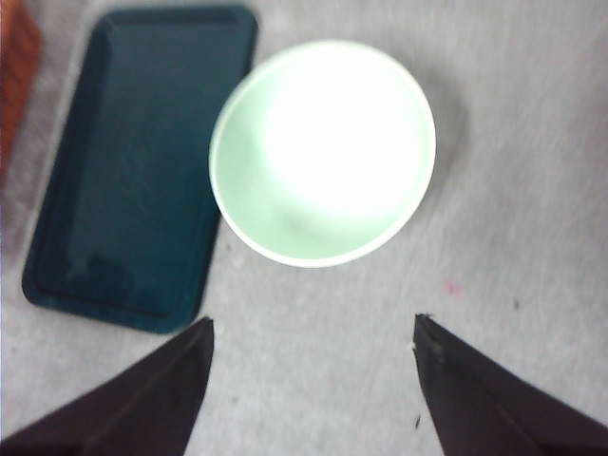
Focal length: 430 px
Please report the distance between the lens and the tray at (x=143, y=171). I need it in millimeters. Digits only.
343
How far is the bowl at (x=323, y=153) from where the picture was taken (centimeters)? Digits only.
31.2
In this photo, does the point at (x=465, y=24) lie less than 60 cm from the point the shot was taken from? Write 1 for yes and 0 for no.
1
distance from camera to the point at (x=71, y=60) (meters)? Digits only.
0.389
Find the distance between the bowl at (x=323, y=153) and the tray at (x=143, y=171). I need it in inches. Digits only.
5.7
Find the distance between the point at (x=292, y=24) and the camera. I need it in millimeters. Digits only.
335
